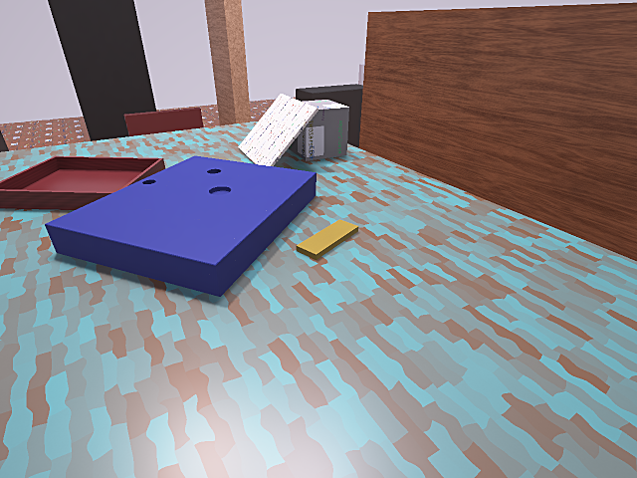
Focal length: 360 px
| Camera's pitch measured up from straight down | 60° |
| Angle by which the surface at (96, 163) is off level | 90° |
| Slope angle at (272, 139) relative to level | 45° |
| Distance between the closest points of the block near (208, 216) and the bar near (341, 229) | 2.7 cm |
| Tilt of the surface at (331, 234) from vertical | 90° |
